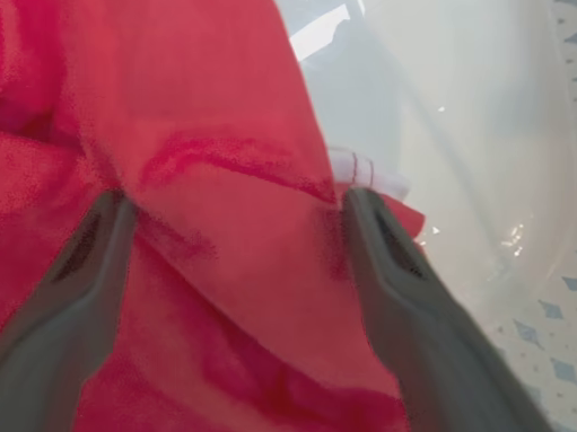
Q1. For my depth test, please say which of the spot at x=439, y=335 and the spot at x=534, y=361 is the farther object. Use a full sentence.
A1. Of the pair the spot at x=439, y=335 and the spot at x=534, y=361, the one farther out is the spot at x=534, y=361.

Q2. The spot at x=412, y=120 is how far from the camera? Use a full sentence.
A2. The distance from the camera to the spot at x=412, y=120 comes out to 18.0 cm.

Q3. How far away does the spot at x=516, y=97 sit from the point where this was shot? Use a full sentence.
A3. The range from the camera to the spot at x=516, y=97 is 17.2 cm.

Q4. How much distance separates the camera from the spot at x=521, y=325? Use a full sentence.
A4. The image puts the spot at x=521, y=325 at a depth of 18.0 cm.

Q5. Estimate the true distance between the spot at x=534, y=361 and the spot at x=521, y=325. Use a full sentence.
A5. distance from the spot at x=534, y=361 to the spot at x=521, y=325 is roughly 1.2 cm

